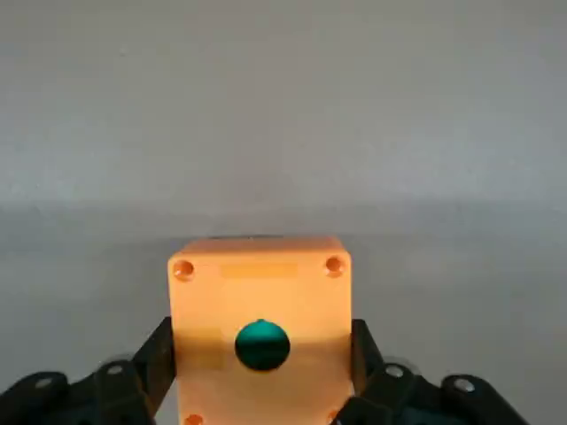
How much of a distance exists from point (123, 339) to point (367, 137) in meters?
0.20

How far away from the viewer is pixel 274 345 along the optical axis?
13.7cm

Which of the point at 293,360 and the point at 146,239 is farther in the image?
the point at 146,239

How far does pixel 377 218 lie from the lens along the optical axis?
21.9cm

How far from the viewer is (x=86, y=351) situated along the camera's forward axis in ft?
0.68

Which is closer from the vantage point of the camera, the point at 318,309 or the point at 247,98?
the point at 318,309

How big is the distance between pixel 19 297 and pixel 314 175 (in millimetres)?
191

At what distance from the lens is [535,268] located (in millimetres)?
229

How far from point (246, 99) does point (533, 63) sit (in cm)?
18.8

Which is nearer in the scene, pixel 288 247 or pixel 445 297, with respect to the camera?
pixel 288 247

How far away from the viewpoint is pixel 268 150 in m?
0.21

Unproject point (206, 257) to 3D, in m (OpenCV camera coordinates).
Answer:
(-0.030, 0.015, 0.131)

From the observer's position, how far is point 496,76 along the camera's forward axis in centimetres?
22.1

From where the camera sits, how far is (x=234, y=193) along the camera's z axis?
8.28 inches

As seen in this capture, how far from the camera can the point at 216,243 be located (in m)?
0.17

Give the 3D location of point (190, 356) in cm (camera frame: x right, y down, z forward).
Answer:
(-3.7, 5.5, 13.5)

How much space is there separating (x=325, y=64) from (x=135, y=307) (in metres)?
0.19

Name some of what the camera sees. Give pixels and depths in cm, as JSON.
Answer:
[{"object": "orange button box", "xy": [260, 319], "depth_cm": 13.4}, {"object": "green button", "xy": [262, 344], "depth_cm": 13.7}]
